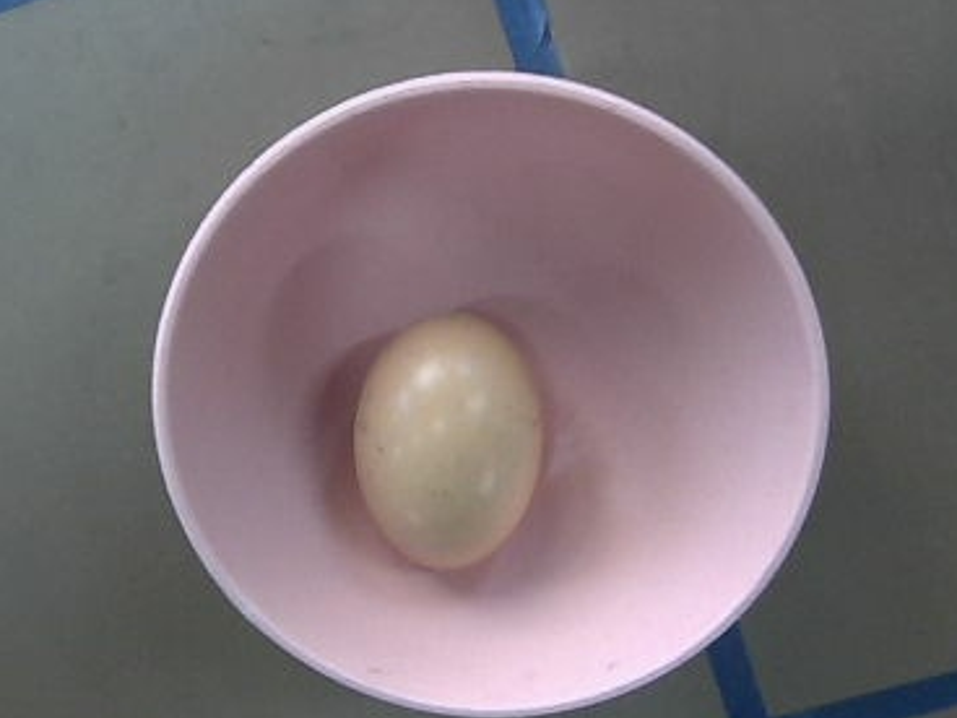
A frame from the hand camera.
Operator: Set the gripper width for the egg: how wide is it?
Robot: 4.2 centimeters or so.
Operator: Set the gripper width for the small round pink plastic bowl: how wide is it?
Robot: 13.3 centimeters or so.
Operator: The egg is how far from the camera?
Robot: I'd estimate 26.2 centimeters.
